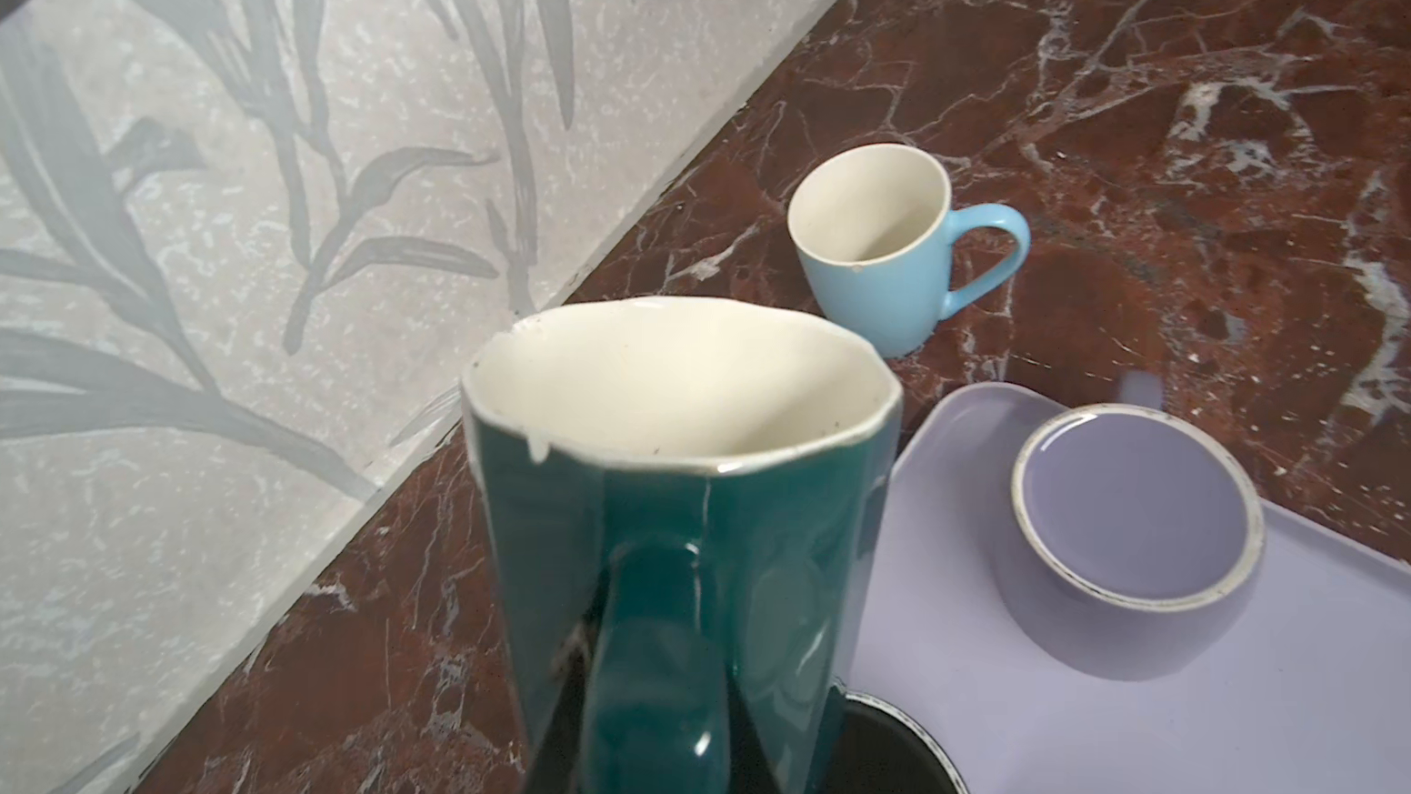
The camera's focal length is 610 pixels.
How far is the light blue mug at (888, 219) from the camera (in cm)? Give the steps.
True span ≈ 11.3 cm
Edges: (839, 154), (958, 310)
Span in the image = sqrt((958 - 839)^2 + (310 - 154)^2) = 196 px
Distance from the camera = focal length * true span / span in the image = 610 * 11.3 / 196 = 35.2 cm
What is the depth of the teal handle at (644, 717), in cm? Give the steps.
True span ≈ 1.6 cm
Edges: (584, 717), (727, 717)
Span in the image = 727 - 584 = 143 px
Distance from the camera = focal length * true span / span in the image = 610 * 1.6 / 143 = 6.8 cm
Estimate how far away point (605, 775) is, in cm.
6.3
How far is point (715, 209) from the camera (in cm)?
53.5
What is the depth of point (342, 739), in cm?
41.1
